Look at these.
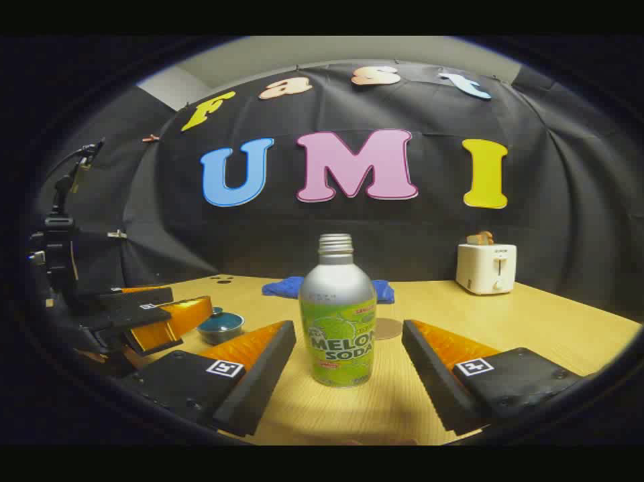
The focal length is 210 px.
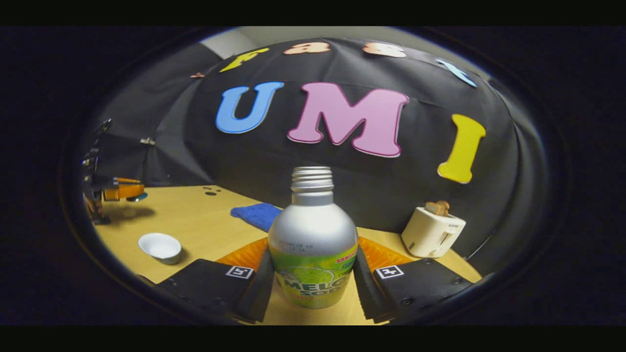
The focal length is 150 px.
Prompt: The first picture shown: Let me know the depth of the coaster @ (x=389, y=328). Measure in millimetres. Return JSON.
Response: {"answer_mm": 298}

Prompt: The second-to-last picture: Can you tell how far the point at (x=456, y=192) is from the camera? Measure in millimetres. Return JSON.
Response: {"answer_mm": 504}

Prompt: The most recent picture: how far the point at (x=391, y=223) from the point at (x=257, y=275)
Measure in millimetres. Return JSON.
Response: {"answer_mm": 502}

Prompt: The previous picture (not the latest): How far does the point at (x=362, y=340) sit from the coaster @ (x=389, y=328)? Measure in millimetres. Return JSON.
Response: {"answer_mm": 180}

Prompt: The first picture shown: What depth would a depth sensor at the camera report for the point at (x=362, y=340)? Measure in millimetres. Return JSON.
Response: {"answer_mm": 151}

